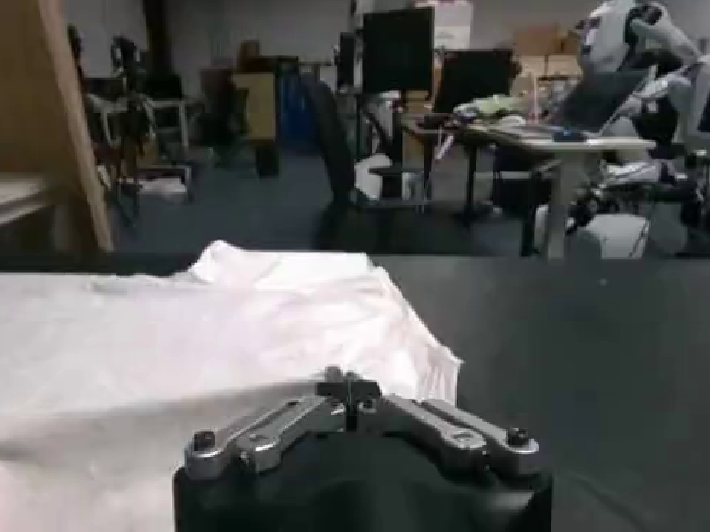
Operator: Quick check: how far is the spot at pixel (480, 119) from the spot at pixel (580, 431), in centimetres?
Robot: approx 190.5 cm
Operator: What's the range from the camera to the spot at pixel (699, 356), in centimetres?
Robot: Maybe 36.1 cm.
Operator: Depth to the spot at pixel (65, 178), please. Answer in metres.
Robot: 1.138 m or so.
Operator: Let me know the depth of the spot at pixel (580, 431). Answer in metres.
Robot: The camera is 0.282 m from the spot at pixel (580, 431).
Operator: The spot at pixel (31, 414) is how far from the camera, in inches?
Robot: Estimated at 10.6 in.
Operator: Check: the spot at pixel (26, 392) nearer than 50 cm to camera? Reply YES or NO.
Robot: YES
